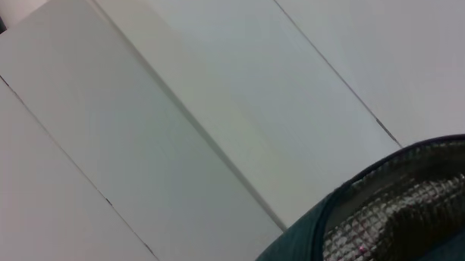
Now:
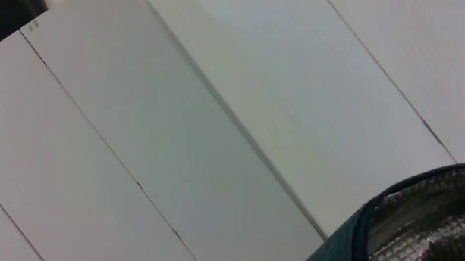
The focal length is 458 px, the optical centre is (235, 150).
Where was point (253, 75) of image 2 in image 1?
[216, 84]
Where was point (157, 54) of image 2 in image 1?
[120, 68]
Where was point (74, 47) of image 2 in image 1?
[35, 65]
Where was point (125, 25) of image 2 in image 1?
[86, 41]
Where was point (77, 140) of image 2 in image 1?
[43, 158]
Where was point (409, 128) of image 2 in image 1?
[363, 125]
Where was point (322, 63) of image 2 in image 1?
[279, 68]
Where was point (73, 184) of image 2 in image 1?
[41, 203]
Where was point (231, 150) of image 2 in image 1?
[199, 159]
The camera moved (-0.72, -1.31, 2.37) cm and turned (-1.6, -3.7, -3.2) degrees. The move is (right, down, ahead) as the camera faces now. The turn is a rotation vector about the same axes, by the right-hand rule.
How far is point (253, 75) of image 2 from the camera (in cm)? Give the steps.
In image 1: (216, 84)
Lens distortion: small
Corrected for the turn = (216, 84) rotated by (1.6, 3.7, 3.2) degrees = (250, 71)
Parallax in y = 71 - 75 = -4 px, too small to triangulate
Depth by eye: about 99.7 cm
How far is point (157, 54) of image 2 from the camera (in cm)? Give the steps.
In image 1: (120, 68)
Lens distortion: small
Corrected for the turn = (120, 68) rotated by (1.6, 3.7, 3.2) degrees = (155, 51)
Parallax in y = 51 - 54 = -3 px, too small to triangulate
Depth by eye: about 131.5 cm
